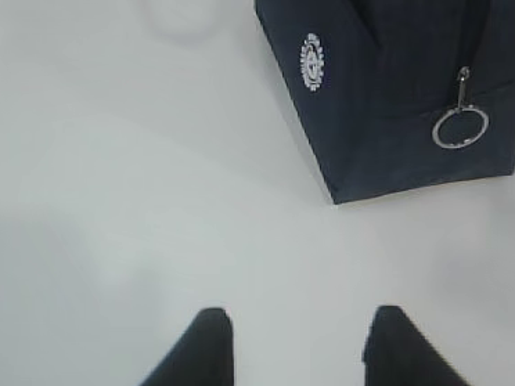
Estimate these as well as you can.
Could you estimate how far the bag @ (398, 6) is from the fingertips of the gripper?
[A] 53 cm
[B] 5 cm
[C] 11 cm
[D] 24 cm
D
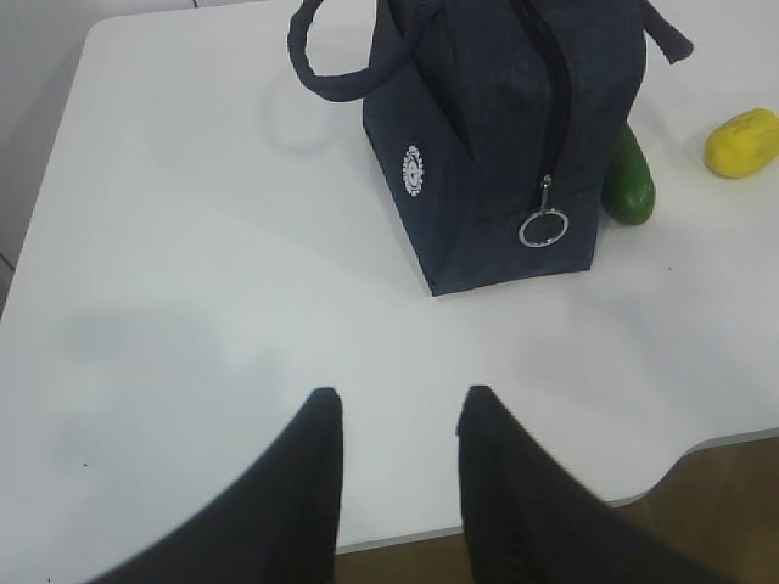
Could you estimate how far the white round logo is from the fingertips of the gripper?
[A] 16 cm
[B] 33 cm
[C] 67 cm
B
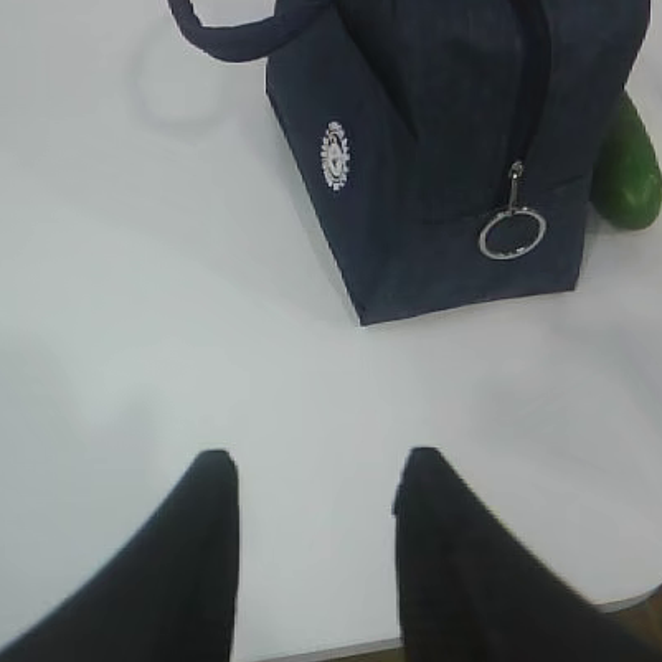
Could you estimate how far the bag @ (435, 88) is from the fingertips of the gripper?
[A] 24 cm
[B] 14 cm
A
